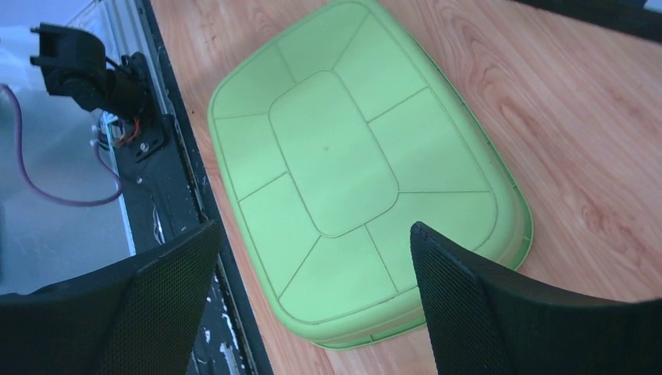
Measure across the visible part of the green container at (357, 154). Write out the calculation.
True size ≈ 24.1 cm
Edge pixels: (245, 241), (467, 108)
Apparent size = √((467 - 245)² + (241 - 108)²) = 259 px
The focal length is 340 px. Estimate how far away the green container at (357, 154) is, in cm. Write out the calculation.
Distance = focal length · true size / apparent size = 340 · 24.1 / 259 = 31.6 cm
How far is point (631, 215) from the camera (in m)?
0.289
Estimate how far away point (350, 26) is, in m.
0.342
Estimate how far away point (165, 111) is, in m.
0.531
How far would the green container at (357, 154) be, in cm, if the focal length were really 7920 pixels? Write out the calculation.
Distance = focal length · true size / apparent size = 7920 · 24.1 / 259 = 737.0 cm
